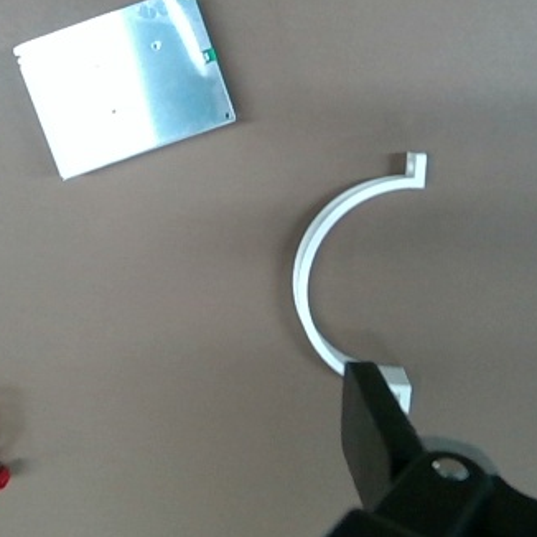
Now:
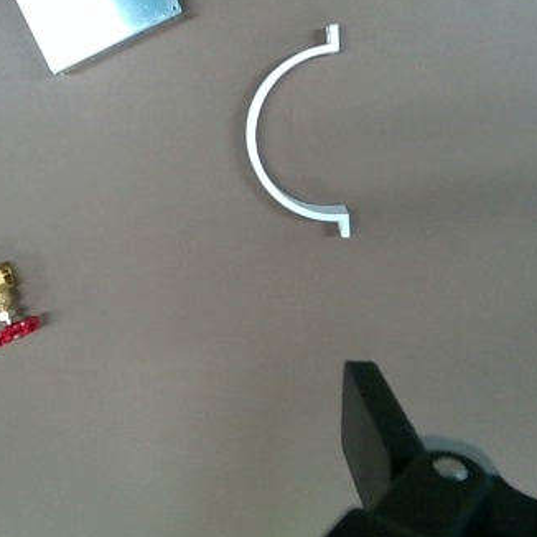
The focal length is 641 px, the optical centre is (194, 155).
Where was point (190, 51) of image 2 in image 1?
[236, 163]
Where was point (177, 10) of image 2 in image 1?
[230, 118]
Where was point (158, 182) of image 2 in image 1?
[178, 317]
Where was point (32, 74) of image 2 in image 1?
[34, 170]
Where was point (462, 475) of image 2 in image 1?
on the gripper
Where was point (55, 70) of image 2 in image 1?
[66, 172]
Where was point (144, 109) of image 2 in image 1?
[170, 227]
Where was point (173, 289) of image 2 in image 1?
[181, 447]
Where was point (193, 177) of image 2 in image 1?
[222, 315]
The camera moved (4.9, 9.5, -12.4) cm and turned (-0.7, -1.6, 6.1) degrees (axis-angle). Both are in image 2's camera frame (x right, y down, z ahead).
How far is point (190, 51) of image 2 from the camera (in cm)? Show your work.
Match in image 1: (236, 163)
Lens distortion: small
With the camera's turn undone = (236, 163) rotated by (0.7, 1.6, -6.1) degrees = (254, 150)
Parallax in y = 150 - 51 = 99 px
Pixels from centre = 150 - 155 = -5 px
Depth = (focal length · move down - pixels from centre · move ahead) / parallax = (641 · 9.5 - (-5) · (-12.4)) / 99 = (6089.5 - 62) / 99 = 6027.5 / 99 = 60.9 cm
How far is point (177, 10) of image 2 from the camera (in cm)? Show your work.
Match in image 1: (230, 118)
Lens distortion: small
With the camera's turn undone = (230, 118) rotated by (0.7, 1.6, -6.1) degrees = (243, 105)
Parallax in y = 105 - 10 = 95 px
Pixels from centre = 105 - 155 = -50 px
Depth = (focal length · move down - pixels from centre · move ahead) / parallax = (641 · 9.5 - (-50) · (-12.4)) / 95 = (6089.5 - 620) / 95 = 5469.5 / 95 = 57.6 cm
